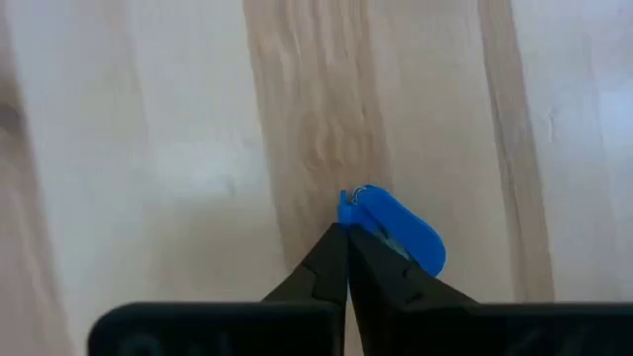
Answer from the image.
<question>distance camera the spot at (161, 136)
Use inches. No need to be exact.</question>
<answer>5 in</answer>
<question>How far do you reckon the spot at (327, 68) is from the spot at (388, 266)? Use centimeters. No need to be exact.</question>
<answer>8 cm</answer>
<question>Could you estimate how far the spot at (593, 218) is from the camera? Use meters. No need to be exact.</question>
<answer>0.13 m</answer>
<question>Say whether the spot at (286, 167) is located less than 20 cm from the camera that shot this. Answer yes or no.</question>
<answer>yes</answer>
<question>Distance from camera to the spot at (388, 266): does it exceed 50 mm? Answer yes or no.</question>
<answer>yes</answer>
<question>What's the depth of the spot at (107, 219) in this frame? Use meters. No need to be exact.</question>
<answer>0.12 m</answer>
